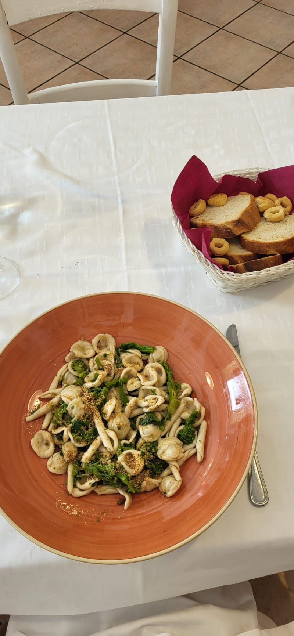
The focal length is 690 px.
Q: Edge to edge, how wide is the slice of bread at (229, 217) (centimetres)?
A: 6
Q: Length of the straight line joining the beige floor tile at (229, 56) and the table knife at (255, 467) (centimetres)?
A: 220
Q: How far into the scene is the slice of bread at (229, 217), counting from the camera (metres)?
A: 1.07
